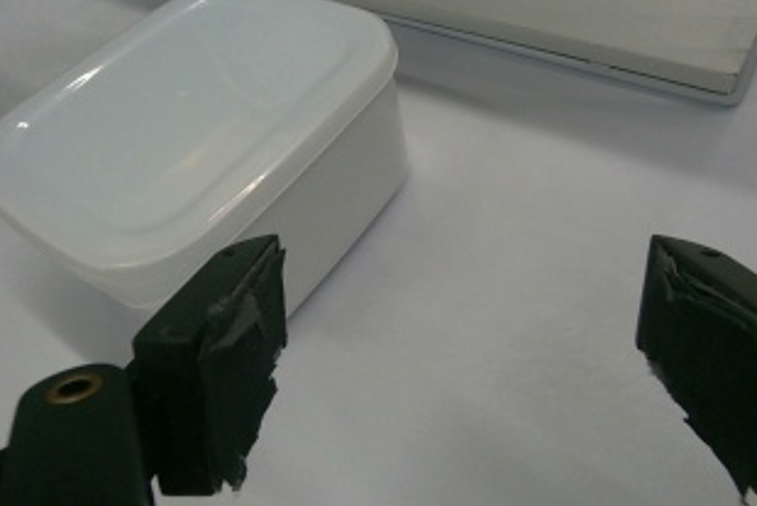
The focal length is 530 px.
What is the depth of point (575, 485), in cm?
14.9
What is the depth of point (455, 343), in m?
0.179
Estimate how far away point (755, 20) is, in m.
0.228
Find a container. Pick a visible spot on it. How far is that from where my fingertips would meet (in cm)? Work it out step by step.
Where the fingertips would meet: pixel (458, 270), depth ≈ 11.2 cm
Container: pixel (213, 135), depth ≈ 16.0 cm
Forward = object depth − fingertip depth = 16.0 − 11.2 = 4.8 cm
Right of the fingertips ≈ -7.0 cm
Down from the fingertips ≈ -3.8 cm
Total distance = √(forward² + right² + down²) = √(4.8² + (-7.0)² + (-3.8)²) = 9.3 cm
